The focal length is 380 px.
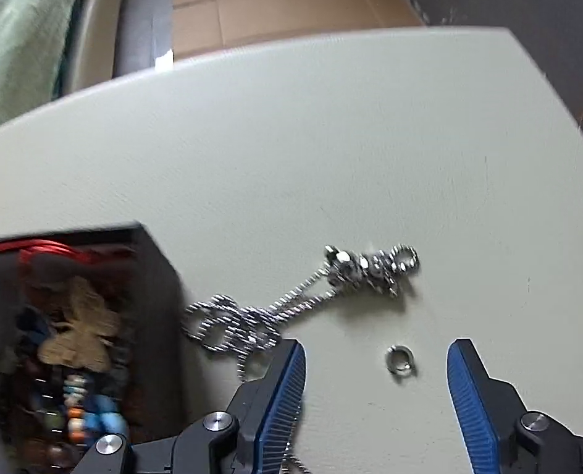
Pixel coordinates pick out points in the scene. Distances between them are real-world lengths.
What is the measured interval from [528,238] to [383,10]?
3.224ft

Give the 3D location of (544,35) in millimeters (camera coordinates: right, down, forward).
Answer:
(459, -401, 535)

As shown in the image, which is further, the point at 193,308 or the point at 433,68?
the point at 433,68

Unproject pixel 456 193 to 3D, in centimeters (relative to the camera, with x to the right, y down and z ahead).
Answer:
(9.2, -2.6, 20.0)

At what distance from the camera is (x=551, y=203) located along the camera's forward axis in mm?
198

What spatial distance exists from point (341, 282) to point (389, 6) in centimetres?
105.6

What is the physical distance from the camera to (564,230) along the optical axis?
191 millimetres

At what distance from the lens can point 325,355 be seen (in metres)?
0.17

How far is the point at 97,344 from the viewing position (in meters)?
0.14

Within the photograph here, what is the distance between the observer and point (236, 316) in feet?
0.57

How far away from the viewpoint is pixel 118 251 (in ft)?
0.44

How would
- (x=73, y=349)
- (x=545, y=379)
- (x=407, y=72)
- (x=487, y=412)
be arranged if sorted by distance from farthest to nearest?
(x=407, y=72)
(x=545, y=379)
(x=73, y=349)
(x=487, y=412)

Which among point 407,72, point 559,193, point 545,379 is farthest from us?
point 407,72

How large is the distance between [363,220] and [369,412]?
9.5 centimetres

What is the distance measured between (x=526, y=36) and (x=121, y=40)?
98.5 cm

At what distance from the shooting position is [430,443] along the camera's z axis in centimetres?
15.0

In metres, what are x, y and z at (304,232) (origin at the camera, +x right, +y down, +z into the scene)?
(0.007, -0.002, 0.190)

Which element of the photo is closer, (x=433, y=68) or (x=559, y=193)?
(x=559, y=193)

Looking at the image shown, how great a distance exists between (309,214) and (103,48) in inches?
26.56

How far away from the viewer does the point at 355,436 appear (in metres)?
0.15

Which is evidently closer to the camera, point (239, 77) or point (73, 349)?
point (73, 349)

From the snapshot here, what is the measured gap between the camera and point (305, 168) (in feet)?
0.67

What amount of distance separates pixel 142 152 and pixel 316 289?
0.13 meters
